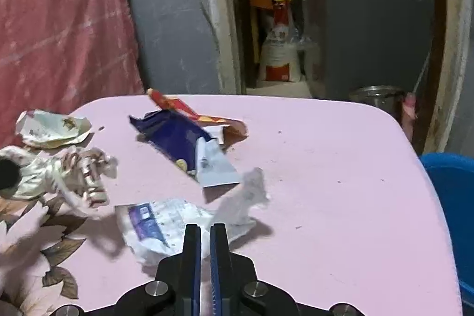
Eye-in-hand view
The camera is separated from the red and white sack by 1559 millimetres.
